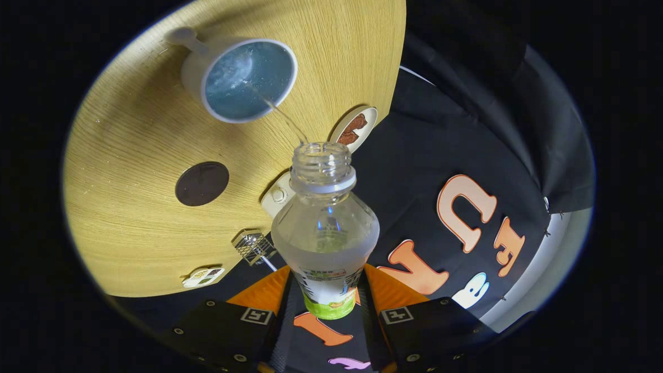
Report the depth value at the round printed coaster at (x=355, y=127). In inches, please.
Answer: 19.7 inches.
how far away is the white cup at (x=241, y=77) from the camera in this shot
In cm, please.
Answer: 14.5 centimeters.
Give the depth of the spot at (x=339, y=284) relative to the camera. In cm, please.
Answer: 10.1 centimeters.
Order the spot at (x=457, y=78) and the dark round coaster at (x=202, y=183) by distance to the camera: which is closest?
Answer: The dark round coaster at (x=202, y=183).
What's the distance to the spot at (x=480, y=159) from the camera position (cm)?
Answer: 66.3 centimeters.
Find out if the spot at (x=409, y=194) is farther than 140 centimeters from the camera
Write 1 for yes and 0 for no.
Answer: 0
